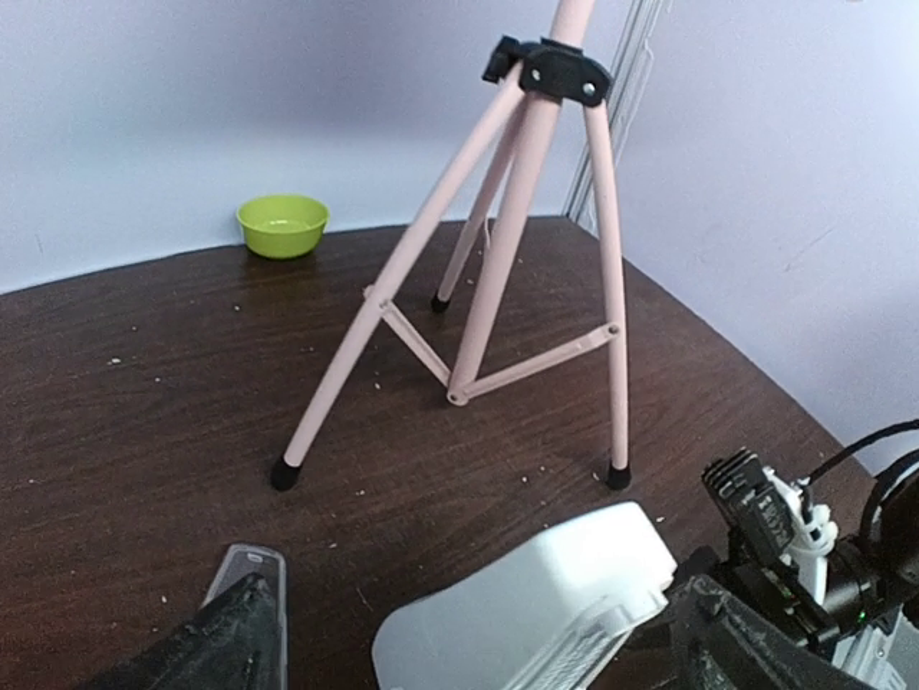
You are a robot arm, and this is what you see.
Find the left/right offset of the pink stand @ 527,115 relative to the tips of the gripper.
Answer: right 3cm
Project the fingertip-to-pink stand @ 527,115 vector onto the approach axis: how long is it?
Answer: about 23cm
Up or down from the gripper's aim in the wrist cam: how far to the pink stand @ 527,115?
Answer: up 11cm
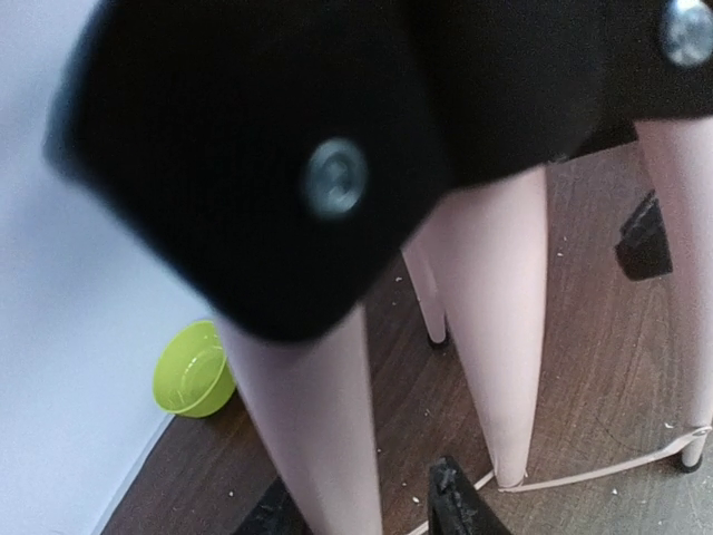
Find the left/right offset of the lime-green bowl @ 194,385 relative to the tips of the gripper.
Answer: left 20cm
Project the fingertip-to-lime-green bowl @ 194,385 vector onto the approach axis: how long is it?
Answer: about 24cm
